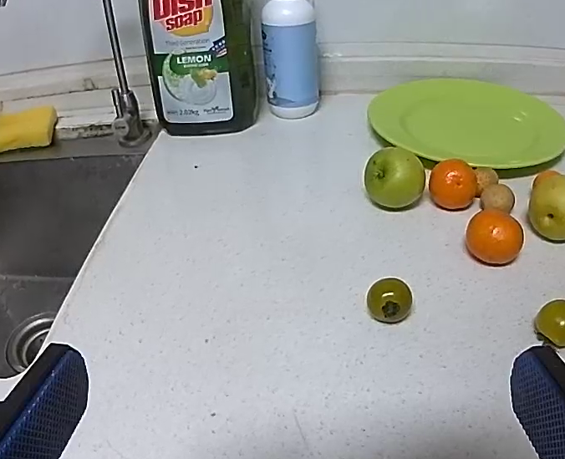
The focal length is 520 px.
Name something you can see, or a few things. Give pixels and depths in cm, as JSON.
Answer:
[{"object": "dish soap bottle", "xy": [195, 37], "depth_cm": 48.4}, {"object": "green apple", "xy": [394, 177], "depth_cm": 39.3}, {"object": "empty green plate", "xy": [469, 124], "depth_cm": 52.8}, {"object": "white pump bottle", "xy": [291, 53], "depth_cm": 52.5}, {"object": "yellow-green pear", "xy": [558, 208], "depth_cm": 34.5}]

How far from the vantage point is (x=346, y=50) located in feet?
2.010

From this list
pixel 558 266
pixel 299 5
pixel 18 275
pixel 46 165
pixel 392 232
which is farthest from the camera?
pixel 18 275

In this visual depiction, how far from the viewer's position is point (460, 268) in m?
0.353

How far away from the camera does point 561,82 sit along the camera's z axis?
592 mm

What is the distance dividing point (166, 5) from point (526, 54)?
45.0cm

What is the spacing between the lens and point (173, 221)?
427 mm

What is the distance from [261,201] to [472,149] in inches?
8.63

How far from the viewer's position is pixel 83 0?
587 mm

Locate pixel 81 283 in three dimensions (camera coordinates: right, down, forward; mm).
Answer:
(-153, 42, 369)

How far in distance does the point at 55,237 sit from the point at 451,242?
20.38 inches

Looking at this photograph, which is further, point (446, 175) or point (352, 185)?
point (352, 185)

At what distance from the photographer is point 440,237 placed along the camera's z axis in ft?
1.259

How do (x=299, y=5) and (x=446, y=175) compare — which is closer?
(x=446, y=175)

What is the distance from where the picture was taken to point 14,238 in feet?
2.166

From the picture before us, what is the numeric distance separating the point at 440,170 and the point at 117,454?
315 mm

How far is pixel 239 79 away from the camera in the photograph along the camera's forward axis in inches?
20.59

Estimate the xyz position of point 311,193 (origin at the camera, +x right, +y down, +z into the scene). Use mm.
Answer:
(25, -31, 445)
